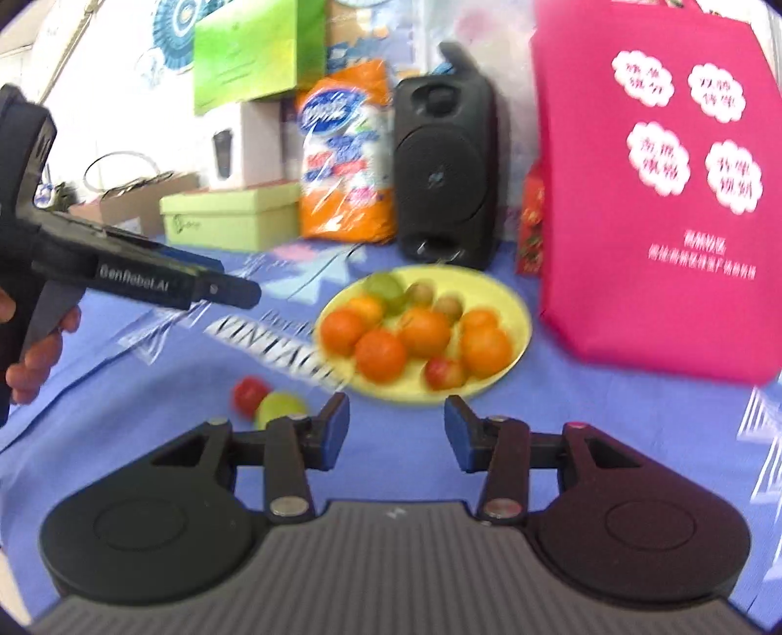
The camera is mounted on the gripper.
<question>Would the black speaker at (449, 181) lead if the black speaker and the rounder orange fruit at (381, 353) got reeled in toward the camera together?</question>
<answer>No</answer>
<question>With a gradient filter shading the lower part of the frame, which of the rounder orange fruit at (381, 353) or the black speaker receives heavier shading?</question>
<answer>The rounder orange fruit</answer>
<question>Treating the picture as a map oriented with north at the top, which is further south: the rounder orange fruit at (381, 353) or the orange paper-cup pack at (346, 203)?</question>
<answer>The rounder orange fruit</answer>
